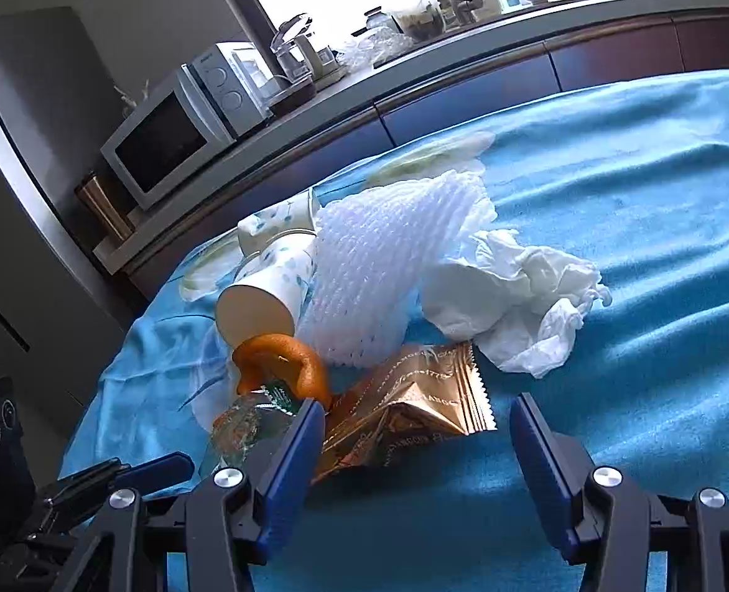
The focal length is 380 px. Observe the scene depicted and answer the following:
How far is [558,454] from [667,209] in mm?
179

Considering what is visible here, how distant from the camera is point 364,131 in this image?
0.656 metres

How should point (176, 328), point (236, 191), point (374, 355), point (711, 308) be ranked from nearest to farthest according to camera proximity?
point (711, 308) < point (374, 355) < point (176, 328) < point (236, 191)

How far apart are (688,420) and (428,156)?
0.323 metres

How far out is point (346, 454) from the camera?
138 millimetres

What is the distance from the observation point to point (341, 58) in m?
0.999

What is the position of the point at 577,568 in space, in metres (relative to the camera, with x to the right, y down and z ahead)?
(0.064, 0.086, 0.083)

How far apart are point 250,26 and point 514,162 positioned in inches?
47.60

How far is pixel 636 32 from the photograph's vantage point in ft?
1.566

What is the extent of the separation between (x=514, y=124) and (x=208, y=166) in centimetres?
77.8

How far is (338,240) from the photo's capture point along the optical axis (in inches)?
8.73

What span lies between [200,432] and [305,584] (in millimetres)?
147

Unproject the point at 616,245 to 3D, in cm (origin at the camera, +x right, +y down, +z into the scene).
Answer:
(13.2, -2.8, 17.0)

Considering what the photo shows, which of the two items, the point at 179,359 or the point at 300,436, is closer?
the point at 300,436

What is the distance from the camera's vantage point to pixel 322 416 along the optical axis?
121mm

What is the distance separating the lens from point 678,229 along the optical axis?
15.2 centimetres

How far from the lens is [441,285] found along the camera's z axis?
178 millimetres

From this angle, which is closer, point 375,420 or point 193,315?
point 375,420

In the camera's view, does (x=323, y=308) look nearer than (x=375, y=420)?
No

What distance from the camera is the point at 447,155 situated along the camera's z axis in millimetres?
339

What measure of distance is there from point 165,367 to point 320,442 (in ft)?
0.965

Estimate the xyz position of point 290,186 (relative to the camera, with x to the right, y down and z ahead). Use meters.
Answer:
(-0.149, -0.213, 0.719)

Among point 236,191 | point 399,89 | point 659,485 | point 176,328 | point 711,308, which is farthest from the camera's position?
point 236,191
